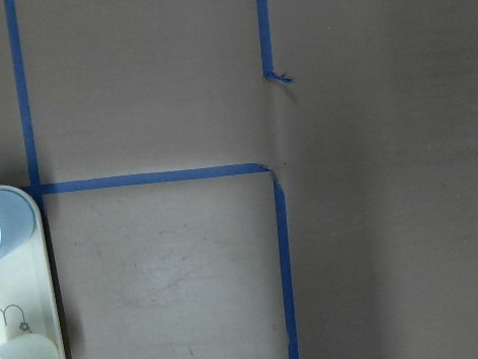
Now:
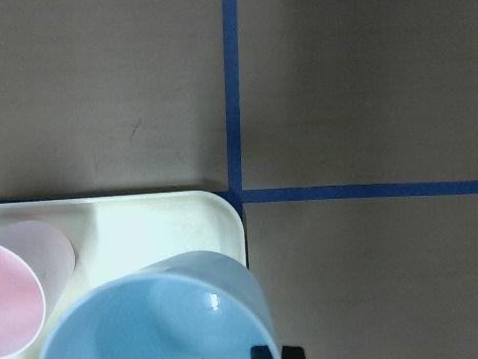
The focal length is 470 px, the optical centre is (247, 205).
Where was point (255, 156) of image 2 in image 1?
[47, 159]
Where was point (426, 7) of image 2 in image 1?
[154, 45]
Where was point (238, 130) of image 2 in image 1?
[33, 140]
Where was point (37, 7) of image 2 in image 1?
out of view
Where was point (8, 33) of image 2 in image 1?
out of view
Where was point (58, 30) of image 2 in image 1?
out of view
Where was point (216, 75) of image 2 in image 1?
[13, 102]
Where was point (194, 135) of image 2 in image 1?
[2, 146]
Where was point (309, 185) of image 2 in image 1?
[89, 177]
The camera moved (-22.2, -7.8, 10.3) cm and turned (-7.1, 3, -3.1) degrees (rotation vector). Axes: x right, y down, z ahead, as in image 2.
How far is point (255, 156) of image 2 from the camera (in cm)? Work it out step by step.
In image 1: (47, 159)
Lens distortion: small
With the camera's turn undone = (47, 159) rotated by (7.1, -3, 3.1) degrees = (17, 85)
Parallax in x = 17 − 255 = -238 px
Pixels from centre = 17 − 247 = -230 px
Depth = (focal length × move right − pixels from centre × move ahead) ÷ parallax = (470 × (-22.2) − (-230) × 10.3) ÷ (-238) = (-10434 − (-2369)) ÷ (-238) = -8065 ÷ (-238) = 33.9 cm
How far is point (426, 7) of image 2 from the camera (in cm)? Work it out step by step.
In image 1: (154, 45)
Lens distortion: small
With the camera's turn undone = (154, 45) rotated by (7.1, -3, 3.1) degrees = (133, -32)
Parallax in x = 133 − 426 = -293 px
Pixels from centre = 133 − 247 = -114 px
Depth = (focal length × move right − pixels from centre × move ahead) ÷ parallax = (470 × (-22.2) − (-114) × 10.3) ÷ (-293) = (-10434 − (-1174.2)) ÷ (-293) = -9259.8 ÷ (-293) = 31.6 cm
